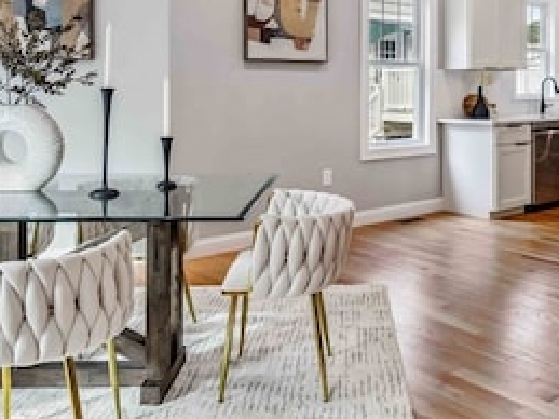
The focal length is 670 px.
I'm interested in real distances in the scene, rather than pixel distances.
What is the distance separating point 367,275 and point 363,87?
1827mm

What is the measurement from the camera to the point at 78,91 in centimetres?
440

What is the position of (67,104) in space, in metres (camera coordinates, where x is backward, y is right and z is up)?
(-4.41, -1.32, 0.68)

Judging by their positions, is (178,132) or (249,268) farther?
(178,132)

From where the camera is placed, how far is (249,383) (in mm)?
2791

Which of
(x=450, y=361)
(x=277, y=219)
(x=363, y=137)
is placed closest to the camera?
(x=277, y=219)

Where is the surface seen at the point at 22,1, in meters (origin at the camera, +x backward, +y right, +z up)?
(-4.29, -1.59, 1.32)

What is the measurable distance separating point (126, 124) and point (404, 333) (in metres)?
2.27

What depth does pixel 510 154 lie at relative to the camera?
582 cm

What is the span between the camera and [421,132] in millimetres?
6000

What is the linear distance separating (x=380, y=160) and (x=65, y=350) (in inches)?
155

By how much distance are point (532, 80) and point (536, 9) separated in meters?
0.82

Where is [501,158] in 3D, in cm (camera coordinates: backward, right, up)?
(-574, 198, 45)

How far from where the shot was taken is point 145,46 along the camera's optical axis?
4349 millimetres

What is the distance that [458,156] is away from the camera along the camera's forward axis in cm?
597

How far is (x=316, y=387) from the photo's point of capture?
8.92ft

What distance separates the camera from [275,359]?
3012 millimetres

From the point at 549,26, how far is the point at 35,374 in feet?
21.4

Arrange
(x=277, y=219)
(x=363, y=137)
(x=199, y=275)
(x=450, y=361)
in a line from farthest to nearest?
(x=363, y=137) → (x=199, y=275) → (x=450, y=361) → (x=277, y=219)

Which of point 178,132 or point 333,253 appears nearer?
point 333,253

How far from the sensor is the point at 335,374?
283cm

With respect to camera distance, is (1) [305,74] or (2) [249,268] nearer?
(2) [249,268]

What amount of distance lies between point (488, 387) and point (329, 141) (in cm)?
293
